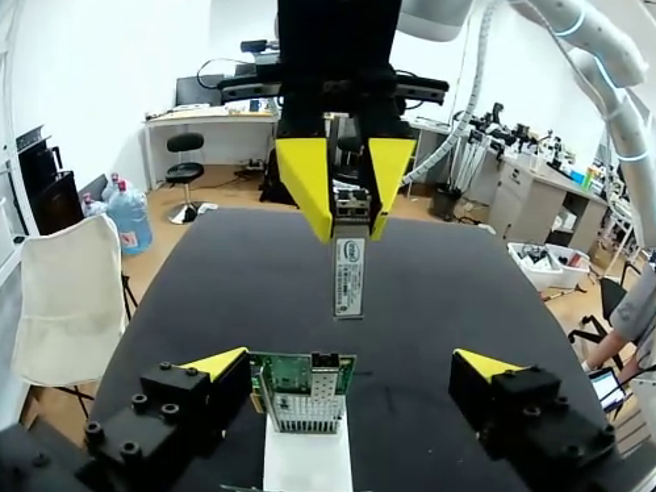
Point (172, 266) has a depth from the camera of 41.1 centimetres.
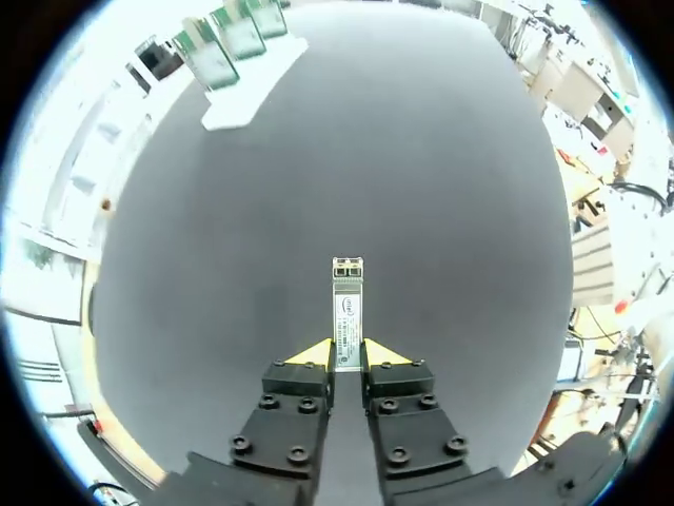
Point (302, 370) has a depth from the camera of 8.0 centimetres.
